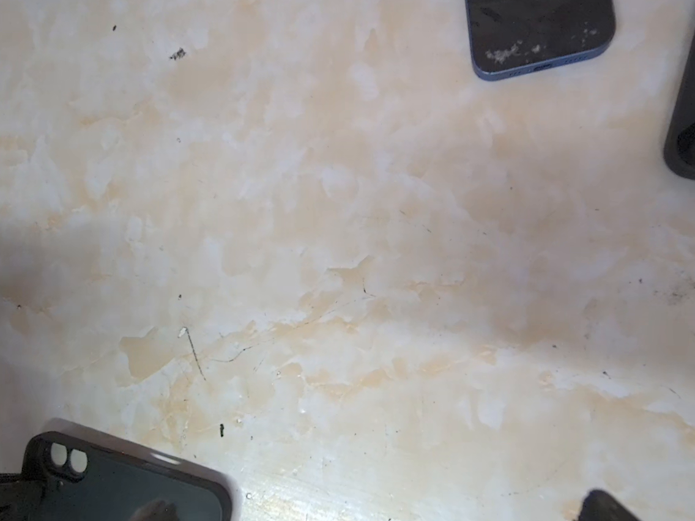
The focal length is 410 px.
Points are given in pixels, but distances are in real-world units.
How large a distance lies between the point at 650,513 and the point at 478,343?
101mm

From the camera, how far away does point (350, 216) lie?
24.1 cm

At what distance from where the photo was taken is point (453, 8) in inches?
9.45

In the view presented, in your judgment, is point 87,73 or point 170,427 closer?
point 170,427

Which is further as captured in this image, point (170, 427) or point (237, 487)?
point (170, 427)

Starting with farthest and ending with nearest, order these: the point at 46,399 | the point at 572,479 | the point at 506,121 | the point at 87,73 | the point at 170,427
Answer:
the point at 87,73
the point at 46,399
the point at 170,427
the point at 506,121
the point at 572,479

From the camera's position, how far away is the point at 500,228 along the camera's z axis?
8.34 inches

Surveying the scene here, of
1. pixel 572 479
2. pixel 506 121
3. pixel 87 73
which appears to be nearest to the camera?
pixel 572 479

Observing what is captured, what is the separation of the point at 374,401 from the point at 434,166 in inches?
4.92

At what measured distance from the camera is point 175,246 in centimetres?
27.8

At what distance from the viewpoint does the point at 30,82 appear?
0.348 meters

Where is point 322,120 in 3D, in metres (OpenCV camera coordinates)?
(-0.014, -0.079, 0.257)

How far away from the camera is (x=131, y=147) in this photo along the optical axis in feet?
0.995

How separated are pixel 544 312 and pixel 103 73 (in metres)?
0.339

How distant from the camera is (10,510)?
0.861 feet

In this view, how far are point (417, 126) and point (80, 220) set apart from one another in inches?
9.60

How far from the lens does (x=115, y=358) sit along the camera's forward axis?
0.280m

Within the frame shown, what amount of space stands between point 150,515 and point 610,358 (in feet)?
0.633

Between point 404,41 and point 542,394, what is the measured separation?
0.199 m

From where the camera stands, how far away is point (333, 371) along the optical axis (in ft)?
0.753

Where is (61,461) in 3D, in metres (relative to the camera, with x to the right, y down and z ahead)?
(-0.188, 0.126, 0.281)

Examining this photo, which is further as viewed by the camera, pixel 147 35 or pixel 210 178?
pixel 147 35

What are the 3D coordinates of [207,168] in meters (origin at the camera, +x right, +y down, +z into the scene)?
(-0.090, -0.055, 0.279)
